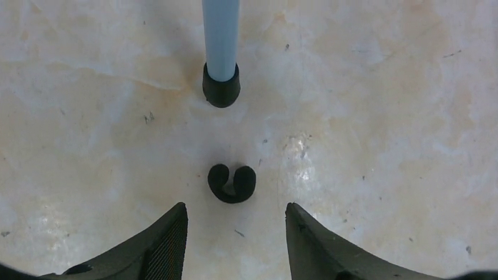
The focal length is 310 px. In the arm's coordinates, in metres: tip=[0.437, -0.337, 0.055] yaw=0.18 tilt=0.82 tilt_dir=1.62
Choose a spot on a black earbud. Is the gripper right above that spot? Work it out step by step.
Black earbud: pixel (243, 181)
Where the gripper would land: (229, 201)
Gap right in the image ~ 0.008 m
Gap up in the image ~ 0.012 m
Image right, in the arm's axes = (cos(yaw), sin(yaw)) = (cos(0.18), sin(0.18)) = (0.984, 0.179)
Image up, in the arm's axes = (-sin(yaw), cos(yaw)) = (-0.179, 0.984)
Move = gap right * image right + gap up * image up = 0.008 * (0.984, 0.179) + 0.012 * (-0.179, 0.984) = (0.006, 0.013) m
Target = tip + move = (0.437, -0.337) + (0.006, 0.013) = (0.443, -0.324) m
Length of the move = sqrt(0.006**2 + 0.013**2) = 0.014 m
Lined up (within 0.02 m)? 0.014 < 0.02, so yes
